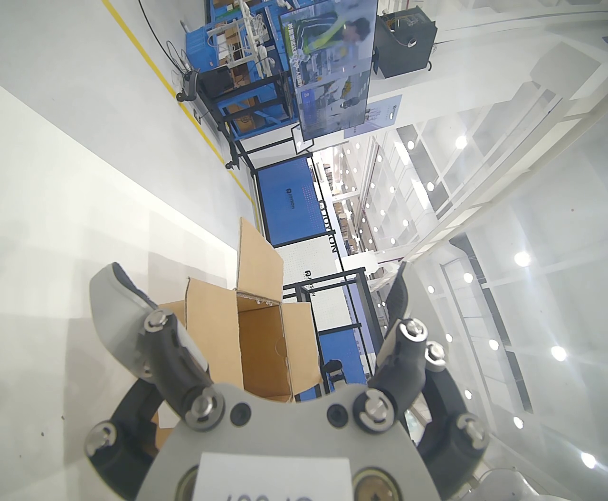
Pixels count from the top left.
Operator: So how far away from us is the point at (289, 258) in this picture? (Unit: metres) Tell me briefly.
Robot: Estimated at 3.50m.
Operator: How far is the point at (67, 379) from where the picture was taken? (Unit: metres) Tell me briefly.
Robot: Around 0.22m.
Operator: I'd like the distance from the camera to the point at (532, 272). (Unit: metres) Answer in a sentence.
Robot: It's about 3.73m away.
